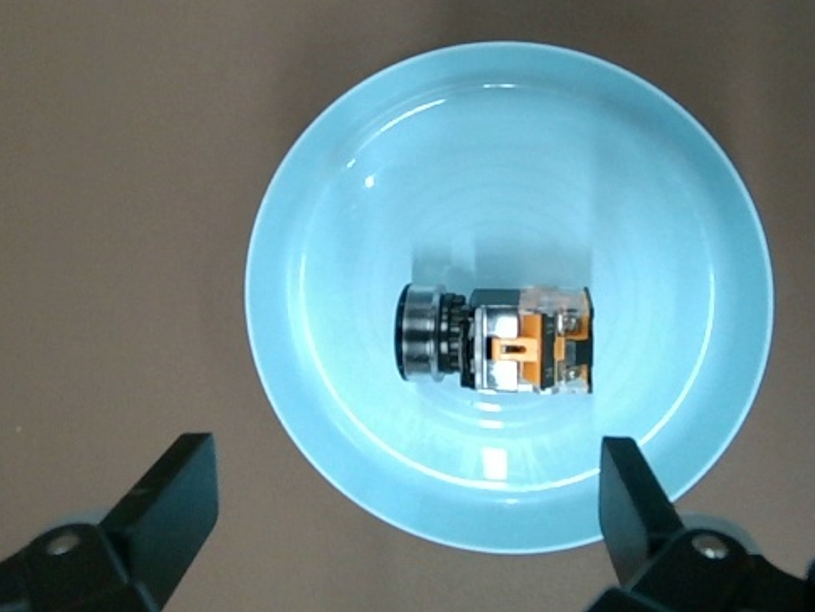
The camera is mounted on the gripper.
Query: Please report the left/right offset of the orange switch seen at [494, 341] from the gripper. Roughly is fine.
Result: Right: 1 inch.
Query: The blue plate seen at [325, 186] sits on which side of the fingers, left or right?
Result: Left.
Query: how far ahead along the gripper direction is the blue plate seen at [325, 186]
Roughly is fine.
Result: Roughly 3 inches.
